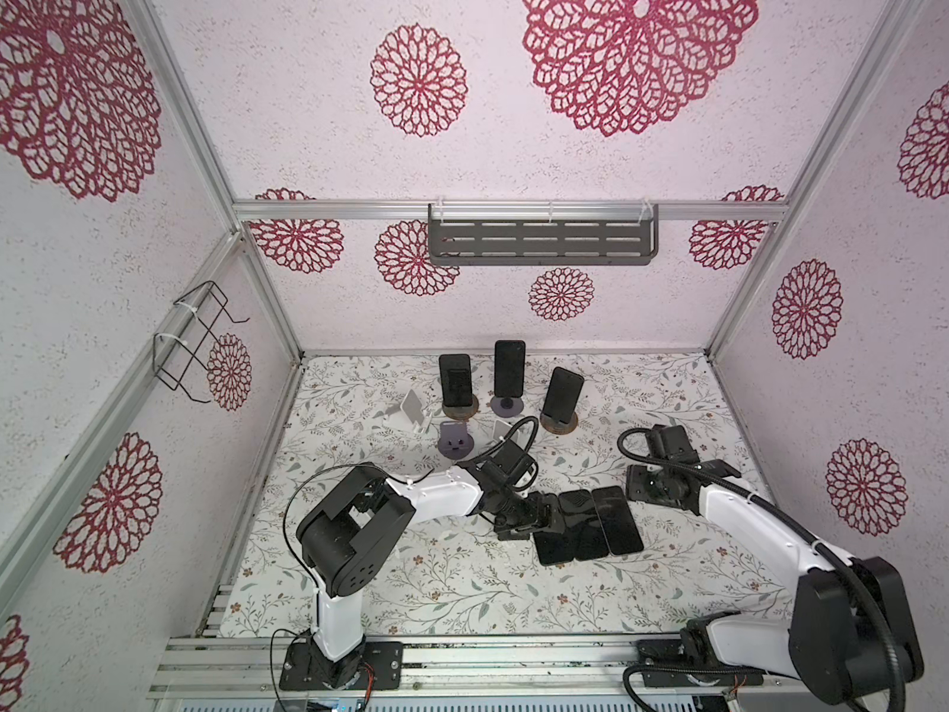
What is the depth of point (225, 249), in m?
0.921
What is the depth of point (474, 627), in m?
0.800
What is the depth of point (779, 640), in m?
0.508
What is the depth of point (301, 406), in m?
1.124
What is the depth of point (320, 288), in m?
1.119
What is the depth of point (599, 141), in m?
0.861
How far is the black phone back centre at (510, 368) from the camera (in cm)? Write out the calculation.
Opposite edges: (510, 339), (510, 397)
Real size ≈ 14.2 cm
Size in pixels = 397 - 339 = 58 px
Focal length ≈ 440 px
Distance from the camera = focal length * real size / size in pixels = 440 * 14.2 / 58 = 107.7 cm
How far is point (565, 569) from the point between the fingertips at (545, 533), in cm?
7.9
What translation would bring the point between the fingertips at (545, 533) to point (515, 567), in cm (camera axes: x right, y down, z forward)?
-6.0, 6.3, -1.5
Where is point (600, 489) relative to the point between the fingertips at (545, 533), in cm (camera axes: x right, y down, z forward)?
13.4, -6.6, 9.4
